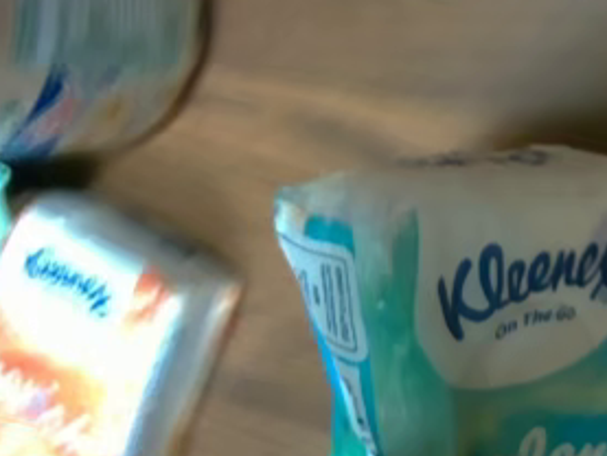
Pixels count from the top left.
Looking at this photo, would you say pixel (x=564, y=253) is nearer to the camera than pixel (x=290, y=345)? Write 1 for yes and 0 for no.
1
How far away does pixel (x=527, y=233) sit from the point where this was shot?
Approx. 8.9 centimetres.
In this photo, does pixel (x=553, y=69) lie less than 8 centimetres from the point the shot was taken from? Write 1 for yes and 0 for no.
0
